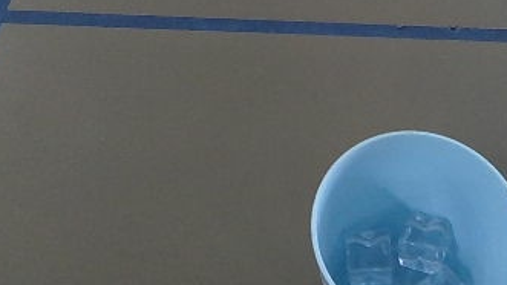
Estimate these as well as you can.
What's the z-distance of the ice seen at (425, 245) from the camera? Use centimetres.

30.5 centimetres.

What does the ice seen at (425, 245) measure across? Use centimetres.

2.2 centimetres.

